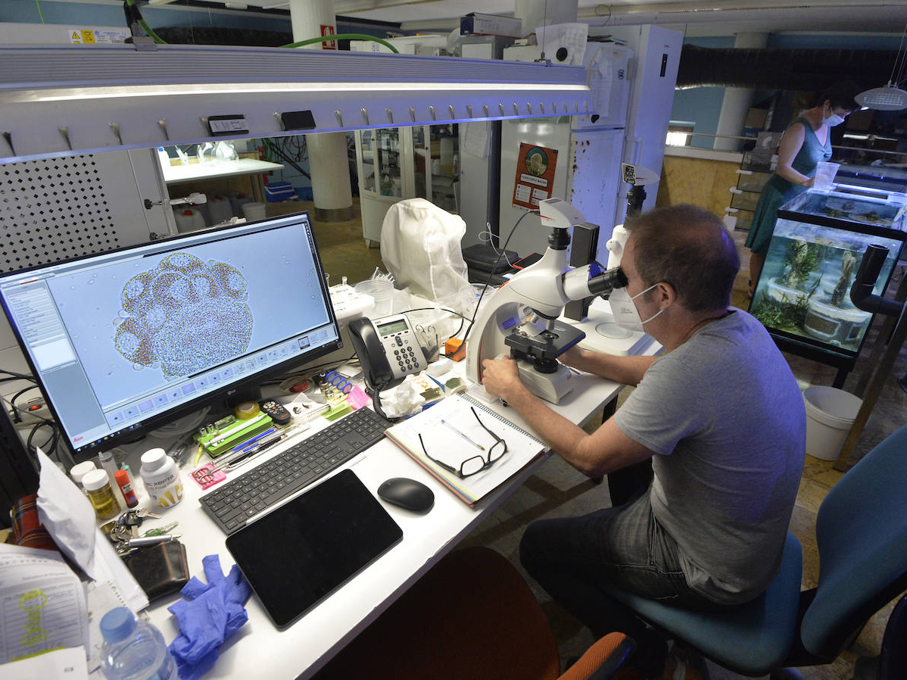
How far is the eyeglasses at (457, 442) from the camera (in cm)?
114.0
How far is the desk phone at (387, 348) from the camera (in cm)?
141.1
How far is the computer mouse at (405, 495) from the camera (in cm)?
104.0
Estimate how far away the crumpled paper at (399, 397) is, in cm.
130.8
